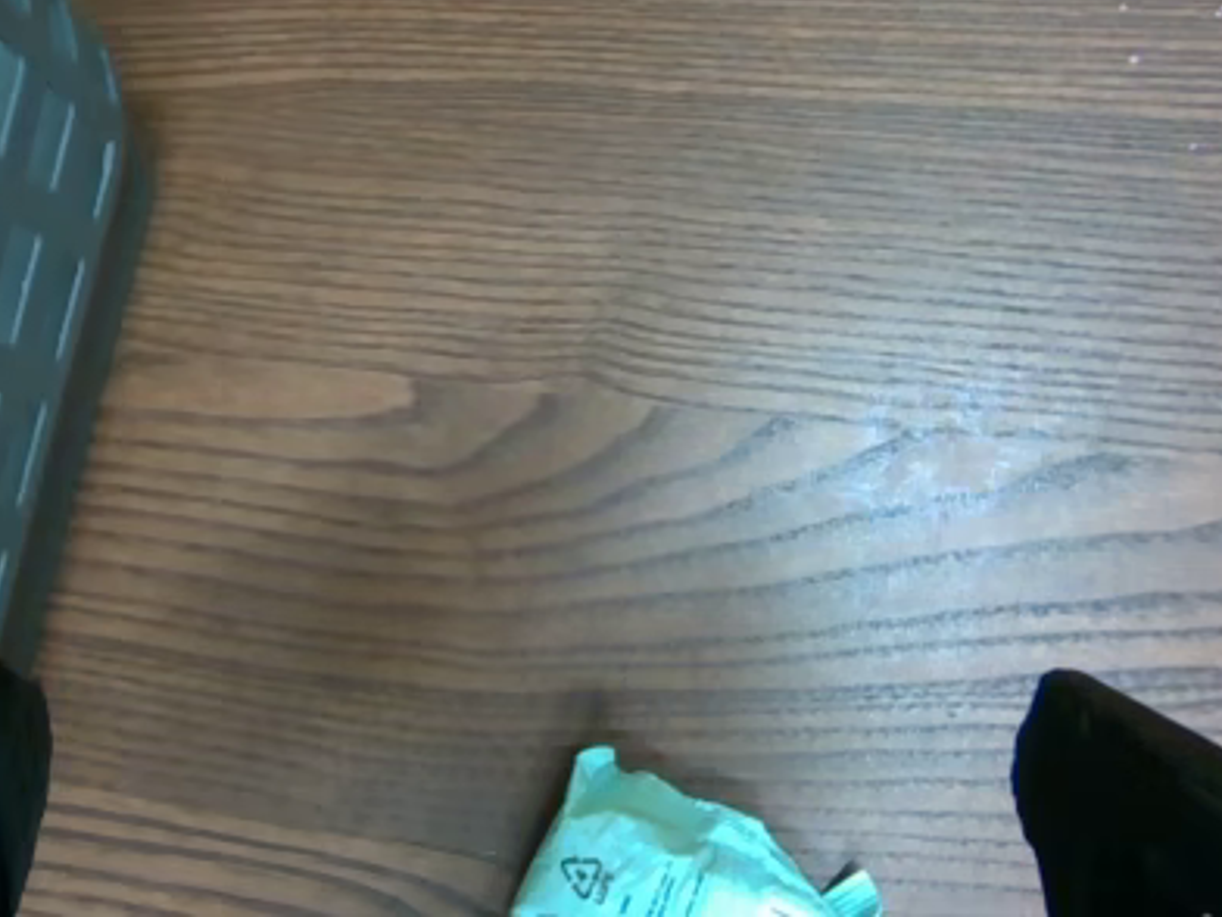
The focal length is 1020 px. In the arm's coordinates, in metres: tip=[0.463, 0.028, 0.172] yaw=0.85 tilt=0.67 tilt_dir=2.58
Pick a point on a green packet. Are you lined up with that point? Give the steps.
Green packet: at (656, 853)
Spot straight below the gripper: (597, 619)
Error right in the image: about 0.014 m
Error up in the image: about -0.051 m
Image right, in the arm's axes = (cos(yaw), sin(yaw)) = (cos(0.85), sin(0.85)) = (0.660, 0.751)
Image up, in the arm's axes = (-sin(yaw), cos(yaw)) = (-0.751, 0.660)
Move = error right * image right + error up * image up = 0.014 * (0.660, 0.751) + (-0.051) * (-0.751, 0.660) = (0.048, -0.023) m
Target = tip + move = (0.463, 0.028) + (0.048, -0.023) = (0.511, 0.005) m
Length of the move = sqrt(0.048^2 + (-0.023)^2) = 0.053 m
Lined up (within 0.02 m)? 0.053 >= 0.02, so no
